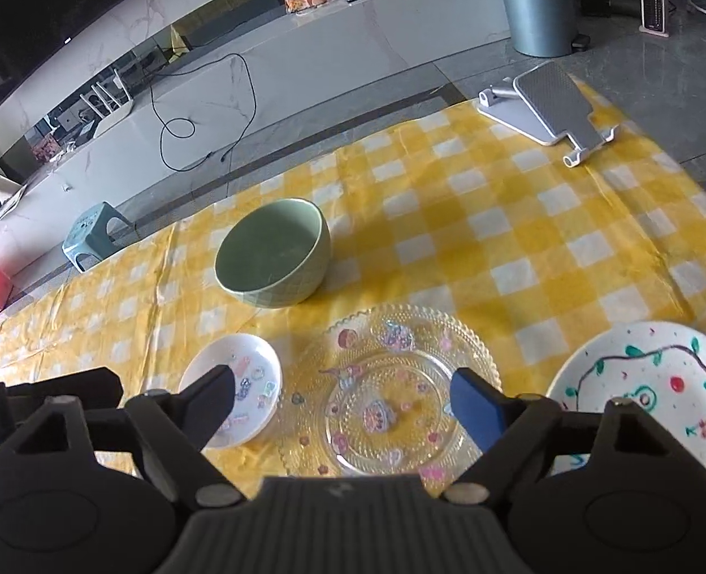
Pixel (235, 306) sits 37.5 centimeters from the camera.
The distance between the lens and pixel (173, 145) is 139.8 centimeters.
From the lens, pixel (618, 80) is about 96.2 centimeters away.
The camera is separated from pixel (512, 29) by 116.2 centimeters.
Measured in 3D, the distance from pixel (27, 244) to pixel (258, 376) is 193.7 centimeters.
